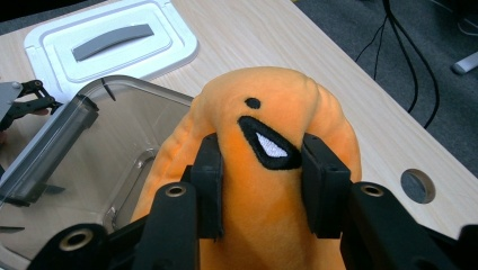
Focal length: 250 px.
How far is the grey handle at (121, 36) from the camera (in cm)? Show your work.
Actual size ≈ 12.5 cm
Edges: (73, 54), (149, 26)
Size in the image = sqrt((149 - 73)^2 + (54 - 26)^2) = 81 px
Distance = focal length * actual size / size in the image = 250 * 12.5 / 81 = 38.6 cm
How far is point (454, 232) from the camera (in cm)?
31.8
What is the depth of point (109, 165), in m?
0.321
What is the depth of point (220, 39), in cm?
42.4
